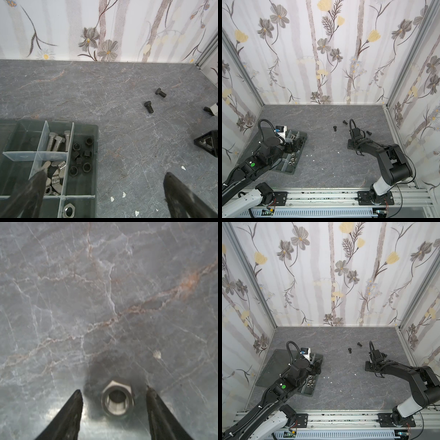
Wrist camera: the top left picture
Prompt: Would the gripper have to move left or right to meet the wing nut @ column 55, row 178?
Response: left

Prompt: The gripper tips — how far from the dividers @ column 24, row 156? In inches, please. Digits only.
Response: 10

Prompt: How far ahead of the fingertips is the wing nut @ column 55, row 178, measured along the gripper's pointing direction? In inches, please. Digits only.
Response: 4

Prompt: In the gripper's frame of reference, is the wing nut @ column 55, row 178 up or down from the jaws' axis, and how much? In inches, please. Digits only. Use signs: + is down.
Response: 6

